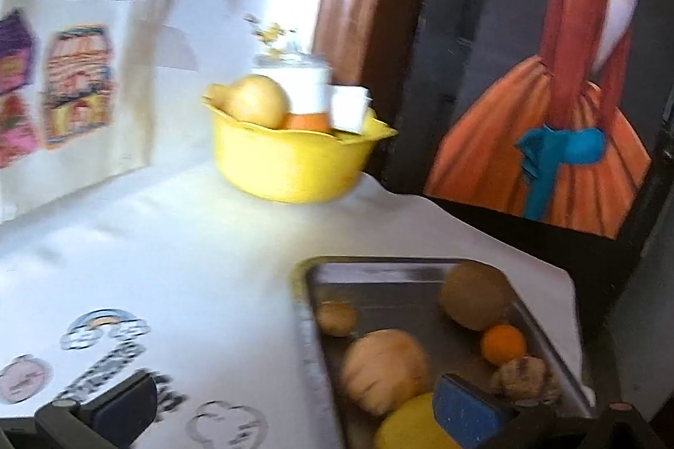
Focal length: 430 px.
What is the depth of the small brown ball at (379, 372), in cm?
25.9
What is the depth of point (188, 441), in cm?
21.9
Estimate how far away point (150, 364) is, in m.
0.259
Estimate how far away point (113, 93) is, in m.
0.355
